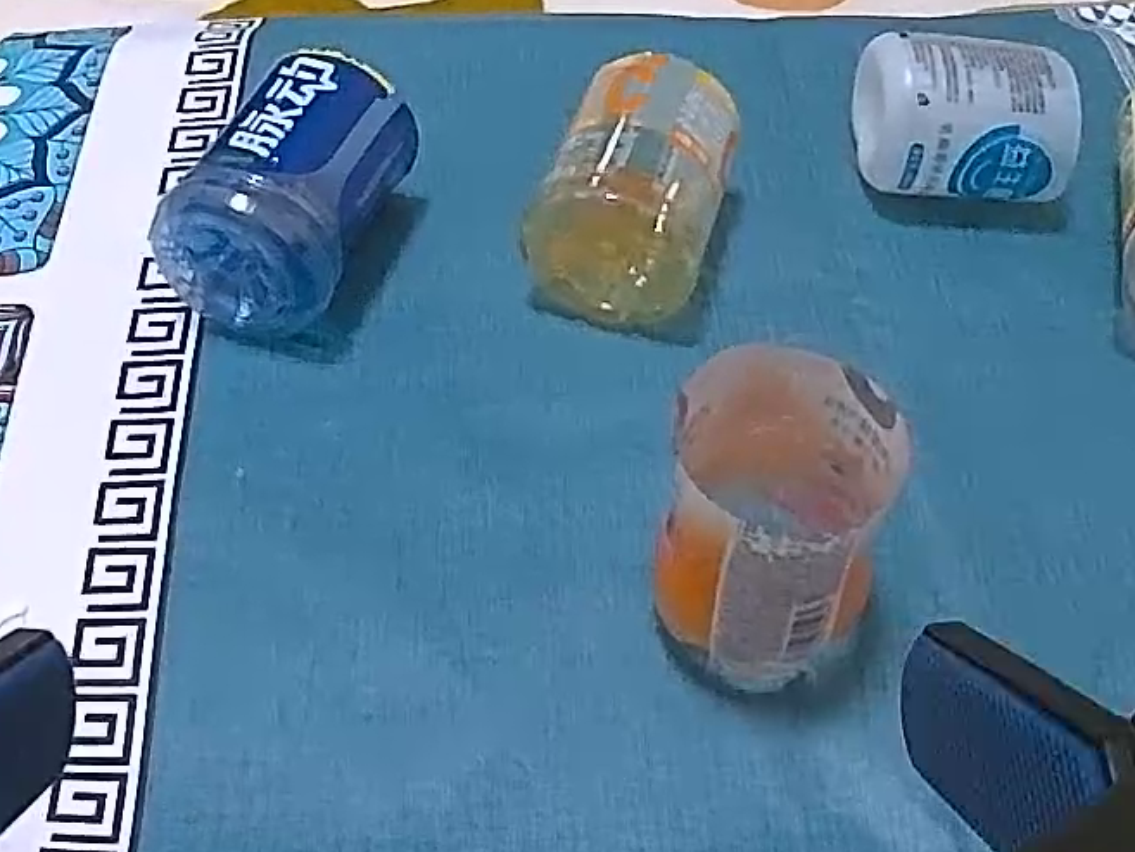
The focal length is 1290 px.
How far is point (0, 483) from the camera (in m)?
0.40
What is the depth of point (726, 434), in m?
0.30
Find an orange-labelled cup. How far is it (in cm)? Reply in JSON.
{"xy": [783, 514], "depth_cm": 28.8}
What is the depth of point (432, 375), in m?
0.42
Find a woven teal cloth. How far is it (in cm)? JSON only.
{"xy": [446, 704], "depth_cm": 34.7}
